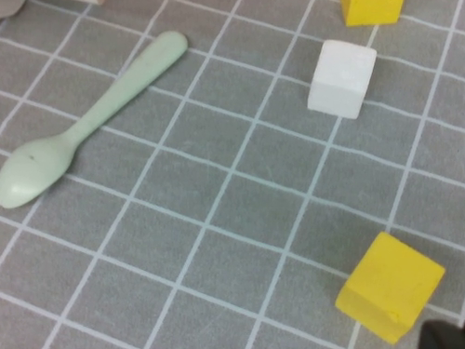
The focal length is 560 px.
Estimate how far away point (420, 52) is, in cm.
37.1
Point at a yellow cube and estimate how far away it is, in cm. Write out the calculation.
Position in the image: (391, 287)
Edges: (365, 326), (413, 249)
Size in the image = sqrt((413 - 365)^2 + (326 - 249)^2) = 91 px
True size ≈ 4.6 cm
Distance from the camera = focal length * true size / size in the image = 560 * 4.6 / 91 = 28.3 cm
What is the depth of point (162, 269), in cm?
30.6
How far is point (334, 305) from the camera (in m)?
0.29
